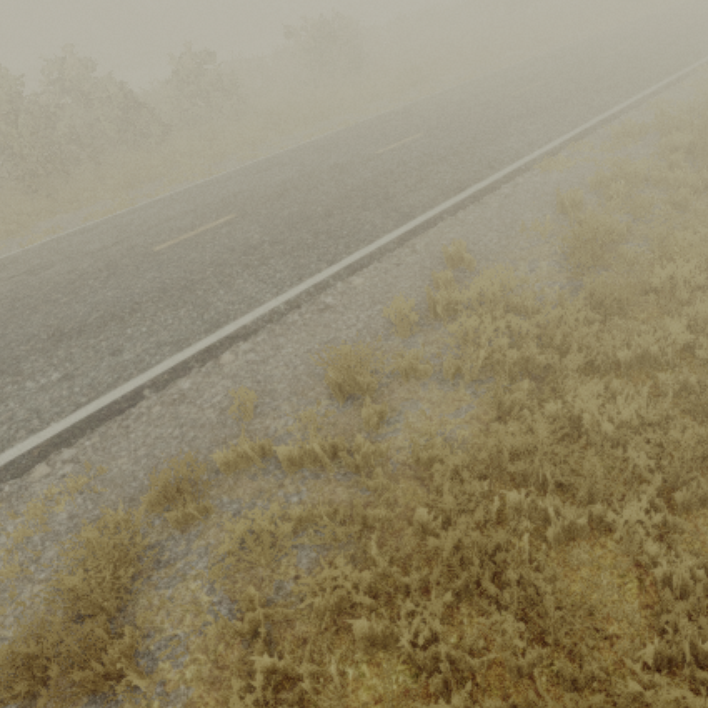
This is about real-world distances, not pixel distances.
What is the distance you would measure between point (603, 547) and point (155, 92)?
928 inches

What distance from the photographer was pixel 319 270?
8.53 metres

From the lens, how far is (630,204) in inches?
340

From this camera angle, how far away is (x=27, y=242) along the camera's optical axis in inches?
497

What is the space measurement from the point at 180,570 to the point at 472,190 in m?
8.25

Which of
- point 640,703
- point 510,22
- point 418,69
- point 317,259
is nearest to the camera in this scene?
point 640,703

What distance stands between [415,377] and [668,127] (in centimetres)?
953

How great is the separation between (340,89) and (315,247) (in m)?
14.3

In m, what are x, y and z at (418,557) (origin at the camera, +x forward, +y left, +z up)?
(4.34, -0.55, -1.63)

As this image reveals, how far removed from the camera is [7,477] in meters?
6.19

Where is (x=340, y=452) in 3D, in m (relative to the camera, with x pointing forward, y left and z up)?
(5.08, 0.09, -0.91)

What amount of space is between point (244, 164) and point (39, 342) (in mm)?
9042

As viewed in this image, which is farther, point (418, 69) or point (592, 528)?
point (418, 69)

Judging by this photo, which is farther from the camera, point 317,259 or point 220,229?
point 220,229

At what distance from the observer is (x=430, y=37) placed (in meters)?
30.3

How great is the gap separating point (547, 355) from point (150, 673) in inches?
177

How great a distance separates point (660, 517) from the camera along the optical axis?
391 centimetres

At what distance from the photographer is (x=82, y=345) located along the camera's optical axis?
311 inches

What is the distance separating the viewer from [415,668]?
12.6ft

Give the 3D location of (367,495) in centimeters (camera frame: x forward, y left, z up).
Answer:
(502, -16, -130)

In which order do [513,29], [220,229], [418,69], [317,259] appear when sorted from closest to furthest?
[317,259] < [220,229] < [418,69] < [513,29]
